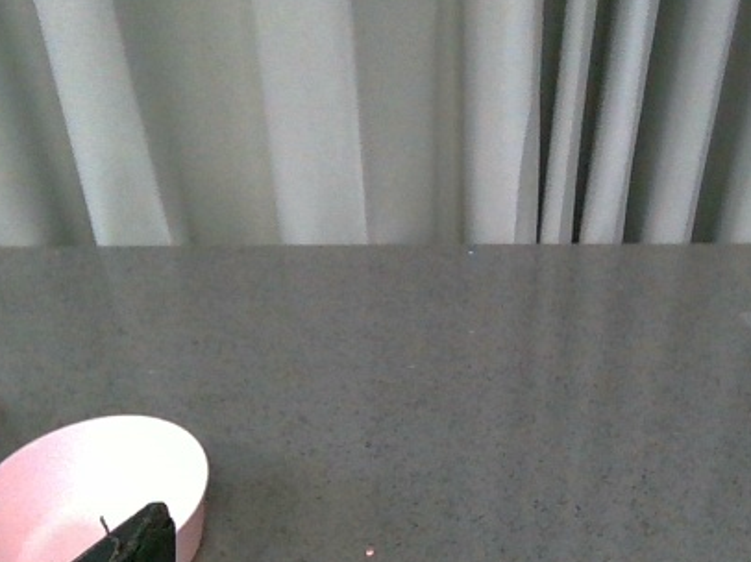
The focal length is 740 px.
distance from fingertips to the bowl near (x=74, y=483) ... 37 centimeters
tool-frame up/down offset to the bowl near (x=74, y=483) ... down 20 centimeters
